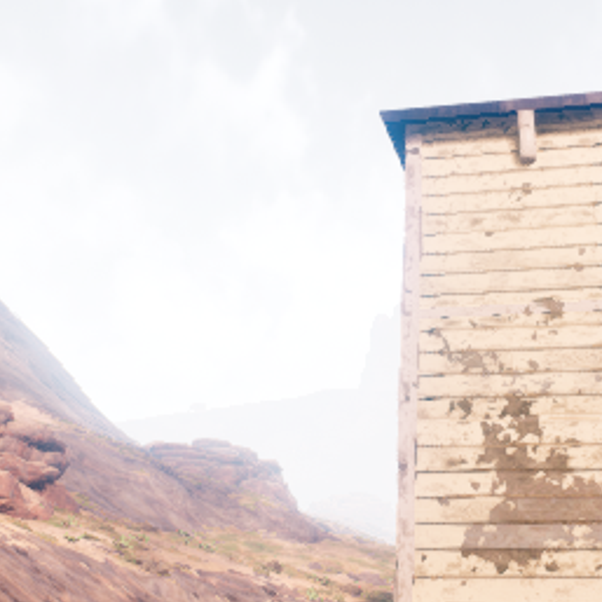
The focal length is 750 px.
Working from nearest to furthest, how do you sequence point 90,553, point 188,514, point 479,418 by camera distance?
point 479,418
point 90,553
point 188,514

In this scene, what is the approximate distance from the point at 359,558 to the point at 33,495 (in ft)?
92.9

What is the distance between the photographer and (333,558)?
51918 mm

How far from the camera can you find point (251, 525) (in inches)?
2278

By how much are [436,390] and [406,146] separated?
260 centimetres

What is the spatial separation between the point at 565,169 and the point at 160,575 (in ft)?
83.2

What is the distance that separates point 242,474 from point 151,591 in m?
41.7

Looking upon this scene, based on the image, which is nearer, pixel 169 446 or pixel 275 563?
pixel 275 563

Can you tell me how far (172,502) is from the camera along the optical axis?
54293mm

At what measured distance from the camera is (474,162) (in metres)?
7.37

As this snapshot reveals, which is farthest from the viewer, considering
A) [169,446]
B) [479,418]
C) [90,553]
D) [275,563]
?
[169,446]

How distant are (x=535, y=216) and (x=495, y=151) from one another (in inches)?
33.4

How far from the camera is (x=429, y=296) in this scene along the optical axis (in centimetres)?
706

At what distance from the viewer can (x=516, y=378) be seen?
6.51 metres

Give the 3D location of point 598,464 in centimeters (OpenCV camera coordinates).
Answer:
(253, 139, 601)

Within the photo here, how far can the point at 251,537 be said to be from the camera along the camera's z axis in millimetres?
55613

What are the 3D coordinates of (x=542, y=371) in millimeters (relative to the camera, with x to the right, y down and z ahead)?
(2180, 631, 6432)

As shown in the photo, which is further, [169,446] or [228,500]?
[169,446]

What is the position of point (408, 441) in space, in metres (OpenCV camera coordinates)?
(1.00, 1.25, 6.63)

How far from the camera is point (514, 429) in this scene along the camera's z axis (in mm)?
6350

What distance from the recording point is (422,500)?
21.2 feet

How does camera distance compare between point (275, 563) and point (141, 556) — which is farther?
point (275, 563)

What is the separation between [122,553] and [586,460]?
26978mm
